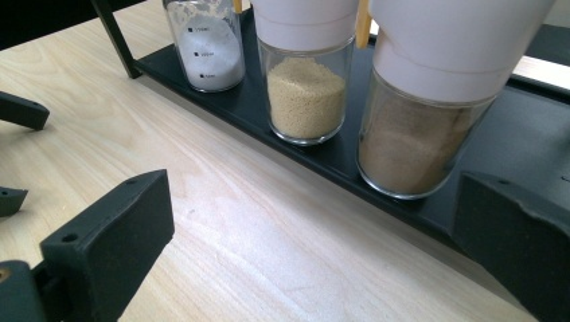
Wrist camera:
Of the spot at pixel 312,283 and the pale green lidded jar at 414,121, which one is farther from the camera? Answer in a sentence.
I can't spot any pale green lidded jar.

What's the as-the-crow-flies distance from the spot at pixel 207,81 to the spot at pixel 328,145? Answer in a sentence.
The distance from the spot at pixel 207,81 to the spot at pixel 328,145 is 5 inches.

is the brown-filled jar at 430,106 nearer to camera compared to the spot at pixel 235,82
yes

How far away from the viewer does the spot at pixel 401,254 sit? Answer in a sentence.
Measured from the camera, the spot at pixel 401,254 is 6 inches away.

